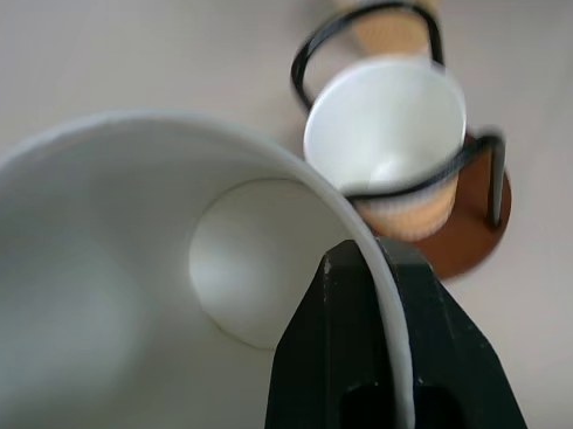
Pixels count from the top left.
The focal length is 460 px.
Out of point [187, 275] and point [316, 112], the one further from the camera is point [316, 112].
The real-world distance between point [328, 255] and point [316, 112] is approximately 153 mm.
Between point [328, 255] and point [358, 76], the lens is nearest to point [328, 255].
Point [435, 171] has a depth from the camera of 199 mm.
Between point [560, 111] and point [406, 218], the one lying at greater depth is point [560, 111].
